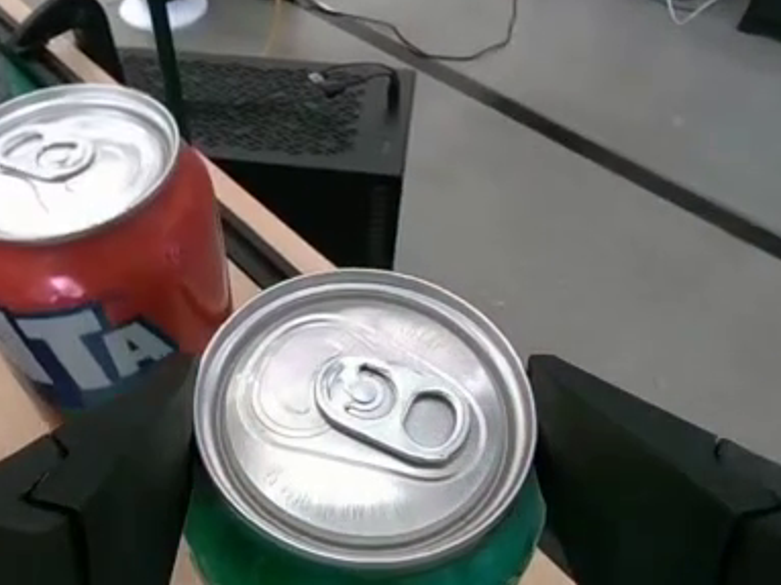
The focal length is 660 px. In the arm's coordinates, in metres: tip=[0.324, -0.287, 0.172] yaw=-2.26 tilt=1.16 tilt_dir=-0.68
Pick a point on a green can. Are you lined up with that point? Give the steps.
Green can: pixel (359, 435)
Going straight down, the gripper lands at: (364, 383)
Gap right in the image ≈ -0.002 m
Gap up in the image ≈ -0.015 m
Image right, in the arm's axes = (cos(yaw), sin(yaw)) = (cos(-2.26), sin(-2.26)) = (-0.636, -0.772)
Image up, in the arm's axes = (-sin(yaw), cos(yaw)) = (0.772, -0.636)
Move = gap right × image right + gap up × image up = -0.002 × (-0.636, -0.772) + (-0.015) × (0.772, -0.636) = (-0.010, 0.011) m
New position = tip + move = (0.324, -0.287) + (-0.010, 0.011) = (0.314, -0.276) m
Distance to move = √((-0.010)² + 0.011²) = 0.015 m
Lined up (within 0.02 m)? 0.015 < 0.02, so yes
